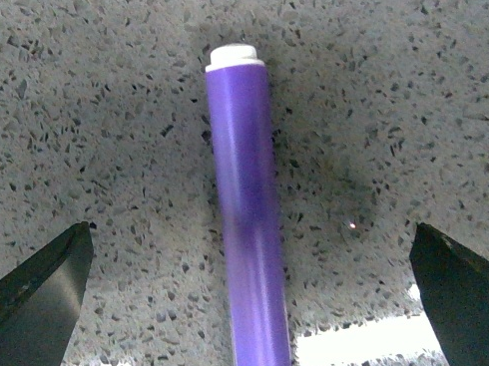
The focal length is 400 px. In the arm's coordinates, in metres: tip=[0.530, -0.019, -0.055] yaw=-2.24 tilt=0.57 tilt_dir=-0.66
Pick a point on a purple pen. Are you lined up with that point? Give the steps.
Purple pen: pixel (236, 75)
Going straight down, the gripper lands at: (246, 238)
Gap right in the image ≈ -0.004 m
Gap up in the image ≈ 0.040 m
Image right, in the arm's axes = (cos(yaw), sin(yaw)) = (cos(-2.24), sin(-2.24)) = (-0.620, -0.784)
Image up, in the arm's axes = (-sin(yaw), cos(yaw)) = (0.784, -0.620)
Move = gap right × image right + gap up × image up = -0.004 × (-0.620, -0.784) + 0.040 × (0.784, -0.620) = (0.034, -0.022) m
Goal = tip + move = (0.530, -0.019) + (0.034, -0.022) = (0.564, -0.041) m
Length of the move = √(0.034² + (-0.022)²) = 0.040 m
Lined up (within 0.02 m)? 0.040 ≥ 0.02, so no
